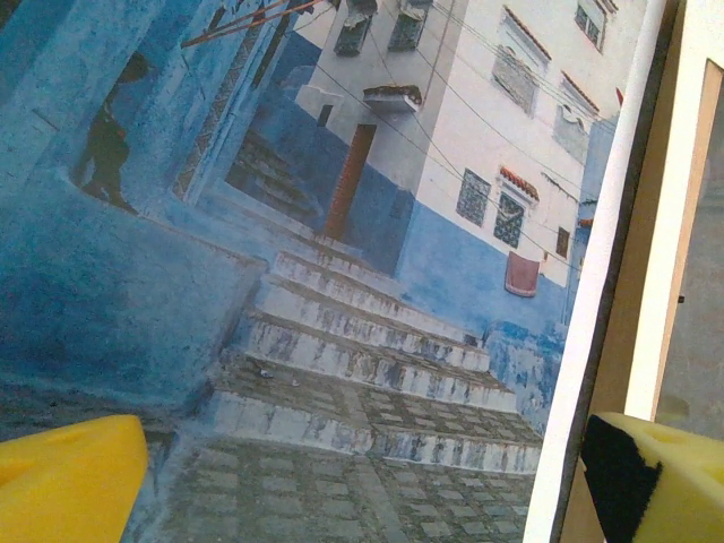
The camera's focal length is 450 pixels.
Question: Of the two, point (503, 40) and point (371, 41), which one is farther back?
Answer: point (503, 40)

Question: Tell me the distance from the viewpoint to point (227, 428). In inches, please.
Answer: about 5.5 inches

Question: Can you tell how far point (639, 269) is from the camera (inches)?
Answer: about 9.6 inches

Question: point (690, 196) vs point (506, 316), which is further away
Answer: point (690, 196)

